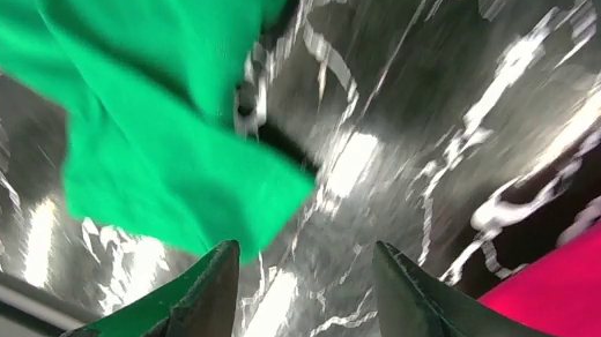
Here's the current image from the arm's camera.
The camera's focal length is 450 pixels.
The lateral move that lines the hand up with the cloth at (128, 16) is 7.2 cm left.
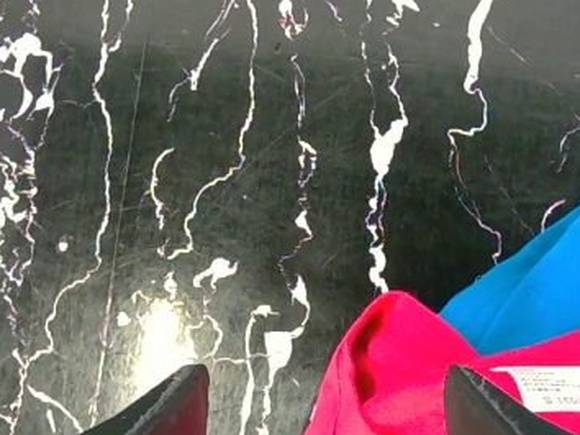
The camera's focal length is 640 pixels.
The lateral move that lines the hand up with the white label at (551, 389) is 6.0 cm right.
